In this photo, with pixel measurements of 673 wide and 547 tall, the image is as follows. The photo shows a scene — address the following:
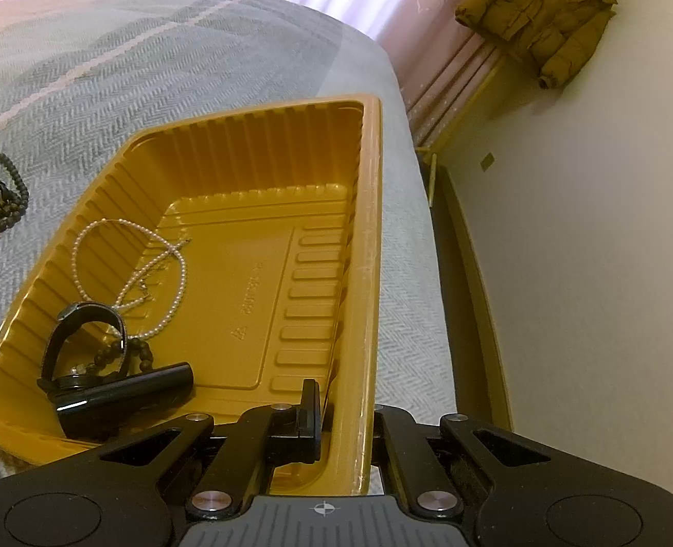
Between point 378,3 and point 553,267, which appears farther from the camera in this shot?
point 378,3

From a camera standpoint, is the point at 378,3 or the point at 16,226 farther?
the point at 378,3

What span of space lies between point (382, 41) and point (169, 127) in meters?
1.634

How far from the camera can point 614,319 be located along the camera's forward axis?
0.898 metres

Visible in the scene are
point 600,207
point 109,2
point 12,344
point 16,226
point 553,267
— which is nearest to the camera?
point 12,344

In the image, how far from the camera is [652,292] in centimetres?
79.4

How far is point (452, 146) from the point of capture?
1.934m

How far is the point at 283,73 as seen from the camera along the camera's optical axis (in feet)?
1.992

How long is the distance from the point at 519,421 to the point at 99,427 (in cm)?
127.5

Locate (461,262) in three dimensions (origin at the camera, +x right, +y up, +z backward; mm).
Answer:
(582, 57, -1722)

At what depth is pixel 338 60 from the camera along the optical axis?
78.3cm

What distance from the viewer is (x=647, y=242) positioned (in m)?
0.847

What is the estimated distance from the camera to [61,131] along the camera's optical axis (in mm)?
305

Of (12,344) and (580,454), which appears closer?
(12,344)

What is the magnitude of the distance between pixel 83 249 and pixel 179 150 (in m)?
0.115

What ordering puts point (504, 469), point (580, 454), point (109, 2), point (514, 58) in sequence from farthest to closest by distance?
point (514, 58) > point (580, 454) > point (109, 2) > point (504, 469)

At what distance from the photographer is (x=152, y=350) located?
20.7cm

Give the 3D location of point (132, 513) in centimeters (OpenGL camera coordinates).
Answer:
(-3.2, -3.7, -4.5)

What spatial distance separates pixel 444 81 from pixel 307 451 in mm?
1901

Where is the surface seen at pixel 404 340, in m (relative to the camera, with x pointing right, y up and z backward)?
(0.057, -0.055, -0.313)

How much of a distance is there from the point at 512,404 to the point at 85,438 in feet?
4.296

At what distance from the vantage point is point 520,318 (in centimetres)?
128.3

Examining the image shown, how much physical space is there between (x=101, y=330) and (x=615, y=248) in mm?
1266
